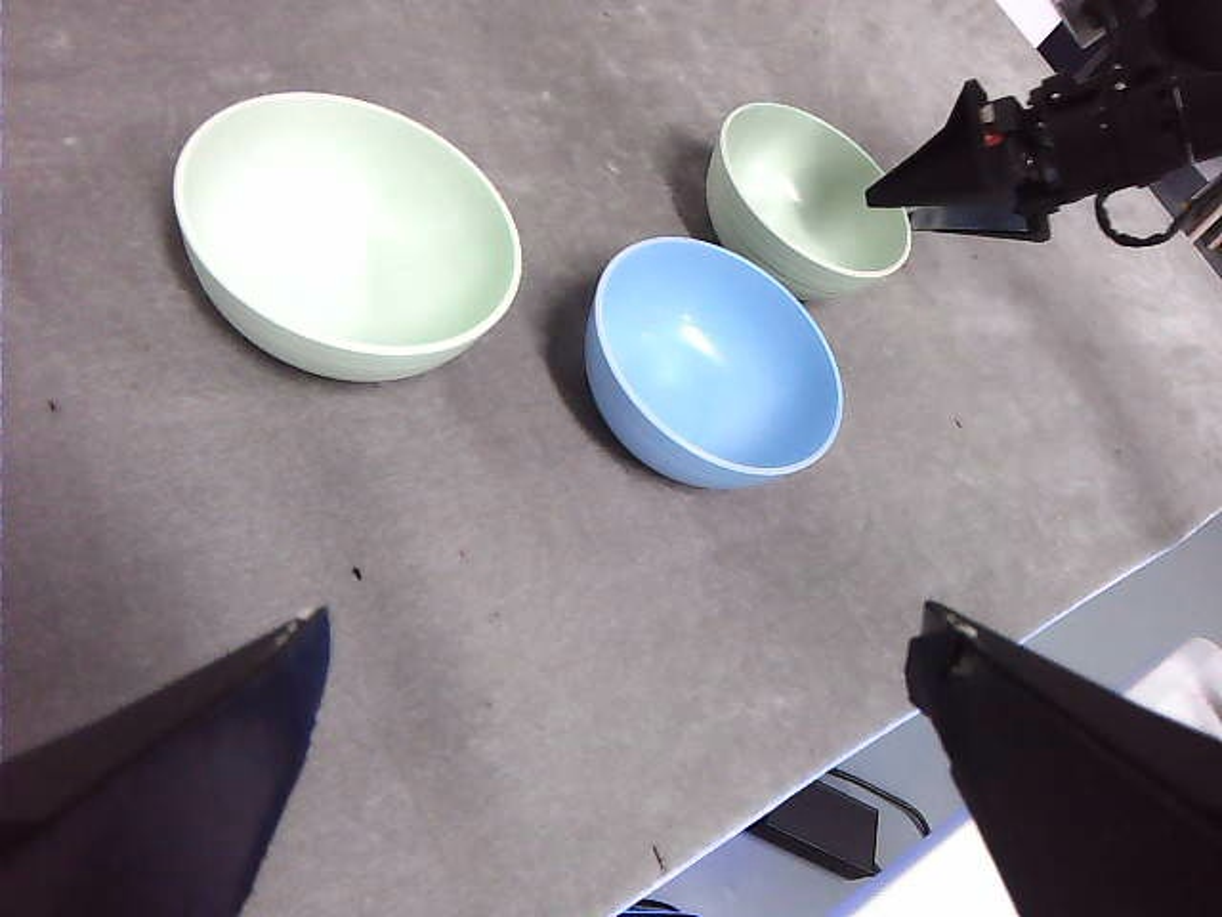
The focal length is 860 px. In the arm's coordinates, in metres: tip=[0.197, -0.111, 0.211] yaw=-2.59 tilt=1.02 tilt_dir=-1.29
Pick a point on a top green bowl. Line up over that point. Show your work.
Top green bowl: pixel (350, 239)
Going straight down, the gripper lands at: (372, 867)
Gap right in the image ~ -0.056 m
Gap up in the image ~ 0.264 m
Image right, in the arm's axes = (cos(yaw), sin(yaw)) = (cos(-2.59), sin(-2.59)) = (-0.852, -0.524)
Image up, in the arm's axes = (-sin(yaw), cos(yaw)) = (0.524, -0.852)
Move = gap right * image right + gap up * image up = -0.056 * (-0.852, -0.524) + 0.264 * (0.524, -0.852) = (0.186, -0.196) m
New position = tip + move = (0.197, -0.111) + (0.186, -0.196) = (0.383, -0.307) m
Distance to move = sqrt(0.186**2 + (-0.196)**2) = 0.270 m
Lined up before moving (within 0.02 m)? 0.270 >= 0.02, so no
